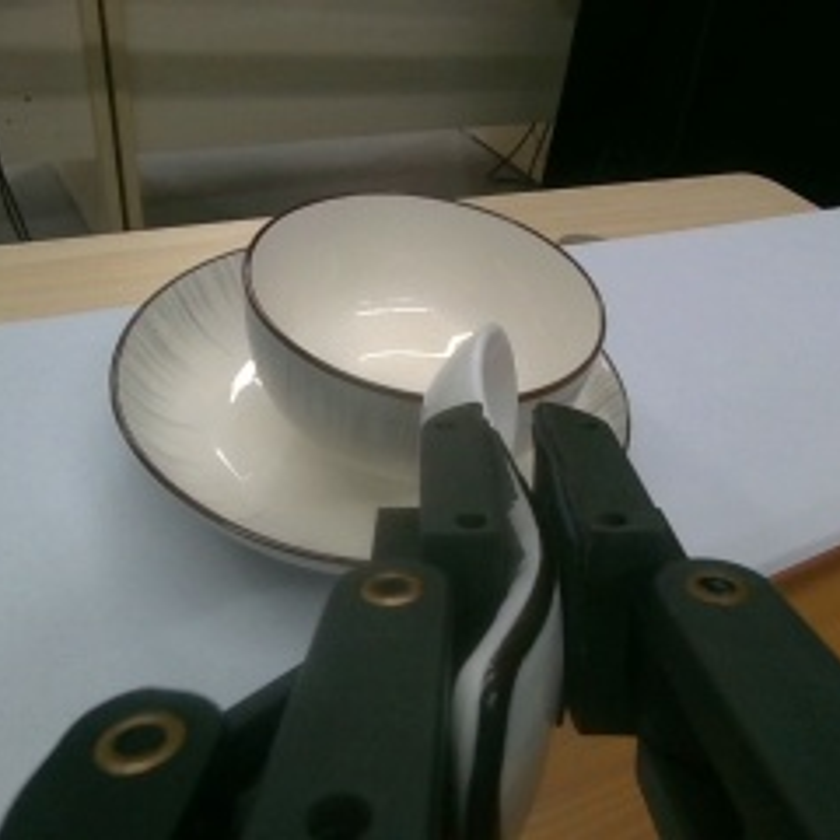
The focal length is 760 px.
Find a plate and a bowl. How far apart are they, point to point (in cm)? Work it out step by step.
Plate: at (274, 491), depth ≈ 25.6 cm
Bowl: at (383, 274), depth ≈ 27.7 cm
Difference in the image plane ≈ 8.5 cm
Depth difference = 27.7 - 25.6 = 2.1 cm
Distance = √(difference in the image plane² + depth difference²) = √(8.5² + 2.1²) = 8.8 cm
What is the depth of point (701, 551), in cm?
27.3
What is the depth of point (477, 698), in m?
0.067
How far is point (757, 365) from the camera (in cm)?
37.0
